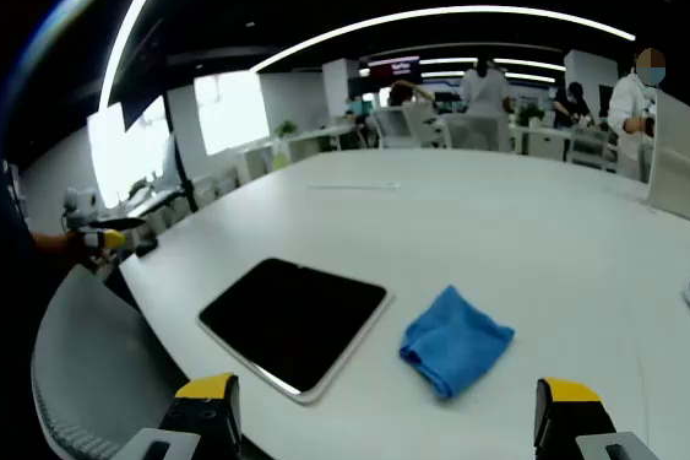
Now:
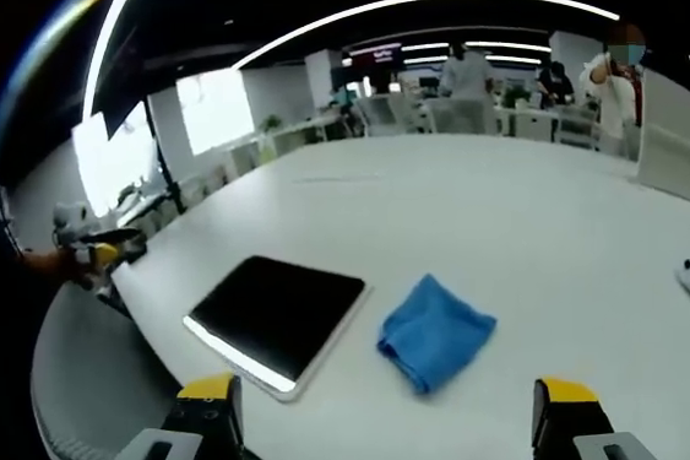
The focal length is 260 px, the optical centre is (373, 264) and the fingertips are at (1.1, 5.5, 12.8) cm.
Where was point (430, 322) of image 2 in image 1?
[452, 331]
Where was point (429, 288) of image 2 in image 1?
[451, 299]
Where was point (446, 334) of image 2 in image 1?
[468, 343]
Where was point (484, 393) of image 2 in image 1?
[501, 400]
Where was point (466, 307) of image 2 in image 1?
[486, 318]
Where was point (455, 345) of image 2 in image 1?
[476, 354]
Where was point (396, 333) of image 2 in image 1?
[419, 340]
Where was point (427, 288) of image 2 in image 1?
[449, 299]
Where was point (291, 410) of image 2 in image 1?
[308, 412]
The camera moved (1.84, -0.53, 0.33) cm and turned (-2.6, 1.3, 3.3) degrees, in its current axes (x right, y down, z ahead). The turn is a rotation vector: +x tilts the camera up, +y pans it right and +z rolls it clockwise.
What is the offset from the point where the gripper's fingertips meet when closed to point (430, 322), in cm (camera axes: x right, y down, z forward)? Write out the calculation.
Match in image 1: (452, 331)
Lens distortion: too large to triangulate
Depth ≈ 22.0 cm
Right of the camera ≈ 4.9 cm
Down from the camera ≈ 5.1 cm
Offset = (right, down, depth) - fingertips = (4.9, 5.1, 22.0) - (1.1, 5.5, 12.8) = (3.8, -0.4, 9.2) cm
Would the fingertips close on that exact spot? no
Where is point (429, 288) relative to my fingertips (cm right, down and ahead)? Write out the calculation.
Match in image 1: (451, 299)
Lens distortion: too large to triangulate
Depth ≈ 25.3 cm
Right of the camera = (x - centre x) · depth / focal length = (429 - 373) · 25.3 / 260 = 5.4 cm
Down from the camera = (y - centre y) · depth / focal length = (288 - 264) · 25.3 / 260 = 2.3 cm
Offset = (right, down, depth) - fingertips = (5.4, 2.3, 25.3) - (1.1, 5.5, 12.8) = (4.3, -3.2, 12.5) cm
Would the fingertips close on that exact spot? no
